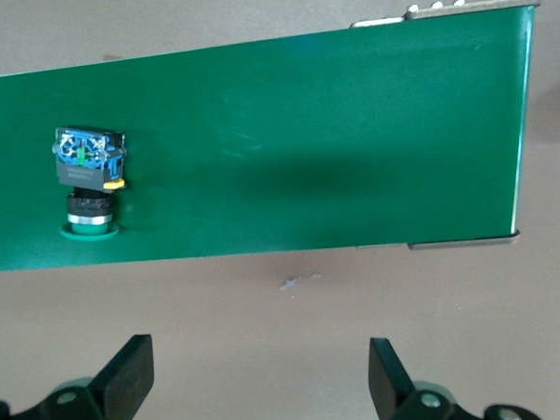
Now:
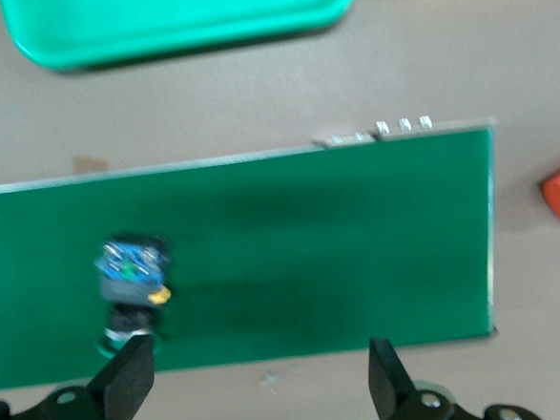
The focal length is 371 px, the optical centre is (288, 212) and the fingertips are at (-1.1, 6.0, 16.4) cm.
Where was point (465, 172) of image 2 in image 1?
[497, 56]
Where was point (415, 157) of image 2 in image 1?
[444, 36]
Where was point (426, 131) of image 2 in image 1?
[460, 7]
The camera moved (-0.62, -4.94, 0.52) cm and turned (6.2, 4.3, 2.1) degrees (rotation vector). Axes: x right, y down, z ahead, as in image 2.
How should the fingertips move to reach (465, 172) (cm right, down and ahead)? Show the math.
Match in image 1: (497, 56)
Lens distortion: small
With the camera's turn undone = (497, 56) rotated by (-6.2, -4.3, -2.1) degrees = (450, 100)
Shift in y = 100 - 172 = -72 px
Pixels from centre = 100 - 212 = -112 px
Depth = (focal length * move down - pixels from centre * move ahead) / shift = (371 * (-4.94) - (-112) * 0.52) / (-72) = (-1832.74 - (-58.24)) / (-72) = -1774.5 / (-72) = 24.6 cm
Right of the camera = (x - centre x) * depth / focal length = (465 - 288) * 24.6 / 371 = 11.7 cm
Down from the camera = (y - centre y) * depth / focal length = (172 - 212) * 24.6 / 371 = -2.7 cm
Offset = (right, down, depth) - fingertips = (11.7, -2.7, 24.6) - (-1.1, 6.0, 16.4) = (12.8, -8.7, 8.2) cm
Would the fingertips close on that exact spot? no
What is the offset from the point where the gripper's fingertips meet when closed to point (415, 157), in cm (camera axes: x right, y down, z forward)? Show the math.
Match in image 1: (444, 36)
Lens distortion: small
With the camera's turn undone = (444, 36) rotated by (-6.2, -4.3, -2.1) degrees = (401, 82)
Shift in y = 82 - 157 = -75 px
Pixels from centre = 82 - 212 = -130 px
Depth = (focal length * move down - pixels from centre * move ahead) / shift = (371 * (-4.94) - (-130) * 0.52) / (-75) = (-1832.74 - (-67.6)) / (-75) = -1765.14 / (-75) = 23.5 cm
Right of the camera = (x - centre x) * depth / focal length = (415 - 288) * 23.5 / 371 = 8.0 cm
Down from the camera = (y - centre y) * depth / focal length = (157 - 212) * 23.5 / 371 = -3.5 cm
Offset = (right, down, depth) - fingertips = (8.0, -3.5, 23.5) - (-1.1, 6.0, 16.4) = (9.1, -9.5, 7.1) cm
Would the fingertips close on that exact spot? no
